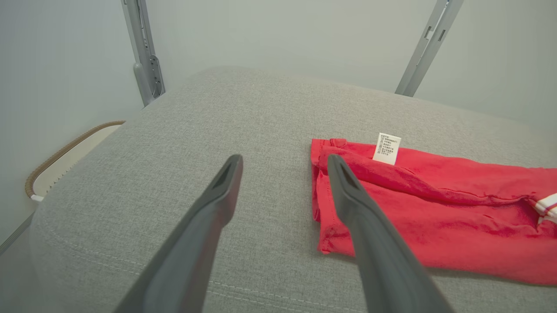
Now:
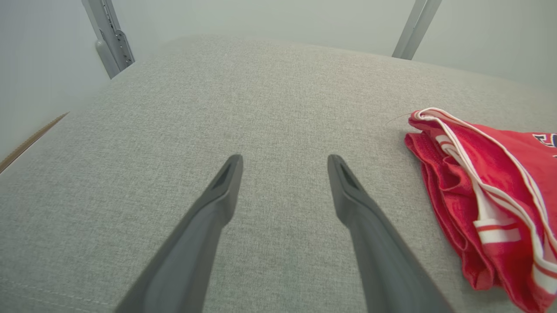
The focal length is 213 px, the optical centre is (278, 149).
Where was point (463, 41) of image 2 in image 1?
[460, 81]
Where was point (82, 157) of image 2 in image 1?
[144, 157]
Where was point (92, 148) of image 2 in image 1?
[152, 152]
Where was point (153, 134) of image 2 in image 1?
[199, 144]
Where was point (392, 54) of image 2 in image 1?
[395, 91]
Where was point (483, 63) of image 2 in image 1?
[480, 102]
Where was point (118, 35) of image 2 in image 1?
[152, 60]
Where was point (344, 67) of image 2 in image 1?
[352, 100]
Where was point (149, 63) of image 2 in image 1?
[189, 88]
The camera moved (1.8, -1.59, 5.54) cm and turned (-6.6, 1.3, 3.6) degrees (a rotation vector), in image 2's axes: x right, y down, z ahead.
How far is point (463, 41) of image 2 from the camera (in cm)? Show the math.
In image 1: (460, 81)
Lens distortion: too large to triangulate
Depth ≈ 66.0 cm
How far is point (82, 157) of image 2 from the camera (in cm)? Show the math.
In image 1: (144, 157)
Lens distortion: too large to triangulate
Depth ≈ 19.4 cm
